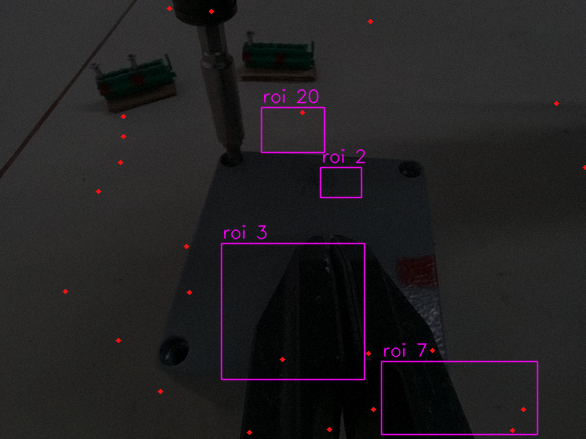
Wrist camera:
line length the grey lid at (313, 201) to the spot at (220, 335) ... 2.0 inches
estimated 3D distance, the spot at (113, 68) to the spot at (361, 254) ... 9.8 inches
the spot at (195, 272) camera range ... 4.1 inches
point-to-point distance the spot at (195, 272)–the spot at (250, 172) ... 1.6 inches
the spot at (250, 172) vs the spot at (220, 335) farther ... the spot at (250, 172)
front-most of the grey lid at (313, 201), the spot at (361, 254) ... the spot at (361, 254)
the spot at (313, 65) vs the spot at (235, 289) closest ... the spot at (235, 289)
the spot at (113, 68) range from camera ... 10.0 inches
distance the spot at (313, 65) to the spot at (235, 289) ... 7.6 inches
